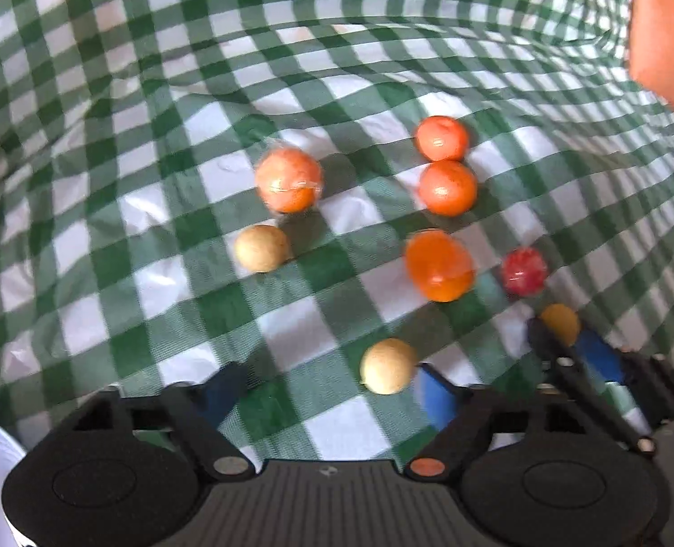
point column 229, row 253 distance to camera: 0.183 metres.
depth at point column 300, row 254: 0.187 metres.
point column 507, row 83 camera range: 0.303 metres.
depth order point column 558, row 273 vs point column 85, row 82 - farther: Point column 85, row 82.
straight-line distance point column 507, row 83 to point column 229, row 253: 0.352 metres.
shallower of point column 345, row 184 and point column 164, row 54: Point column 345, row 184.
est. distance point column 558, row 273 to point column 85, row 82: 0.462 metres.
